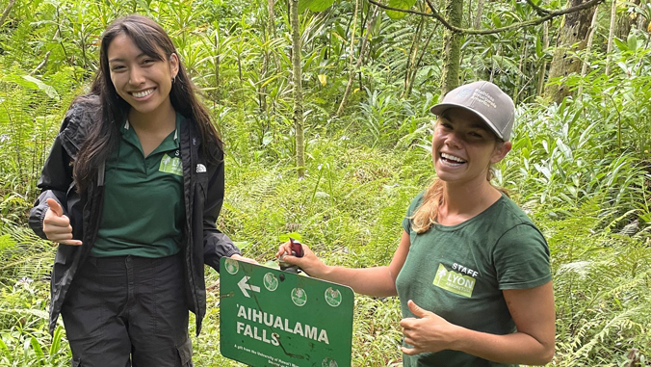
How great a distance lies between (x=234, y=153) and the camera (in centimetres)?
550

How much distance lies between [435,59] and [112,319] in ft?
23.4

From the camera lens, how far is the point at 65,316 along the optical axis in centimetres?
184

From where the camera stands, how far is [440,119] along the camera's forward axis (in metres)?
1.47

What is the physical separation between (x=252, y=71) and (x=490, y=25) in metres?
3.37

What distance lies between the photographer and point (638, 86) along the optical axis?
172 inches

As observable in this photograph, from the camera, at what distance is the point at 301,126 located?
4.73 metres

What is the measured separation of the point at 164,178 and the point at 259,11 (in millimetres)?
5821

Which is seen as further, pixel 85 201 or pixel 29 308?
pixel 29 308

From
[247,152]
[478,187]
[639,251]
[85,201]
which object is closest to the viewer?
[478,187]

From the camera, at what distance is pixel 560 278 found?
9.57 ft

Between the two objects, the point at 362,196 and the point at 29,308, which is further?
the point at 362,196

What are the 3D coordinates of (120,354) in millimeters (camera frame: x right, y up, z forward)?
(-687, -575, 1849)

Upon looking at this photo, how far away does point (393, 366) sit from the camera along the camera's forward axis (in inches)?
104

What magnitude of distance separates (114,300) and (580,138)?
3900mm

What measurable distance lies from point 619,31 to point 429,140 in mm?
5098

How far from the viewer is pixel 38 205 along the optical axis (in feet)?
5.78

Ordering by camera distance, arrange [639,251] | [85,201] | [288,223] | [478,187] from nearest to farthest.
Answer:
[478,187] < [85,201] < [639,251] < [288,223]

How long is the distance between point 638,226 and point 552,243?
1.25 meters

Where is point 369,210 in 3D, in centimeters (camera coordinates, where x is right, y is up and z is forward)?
(34, -21, 432)

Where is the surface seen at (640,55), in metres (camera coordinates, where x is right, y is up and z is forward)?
(2.56, 1.04, 4.48)

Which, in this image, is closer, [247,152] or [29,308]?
[29,308]

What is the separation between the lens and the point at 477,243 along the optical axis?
1.35 meters
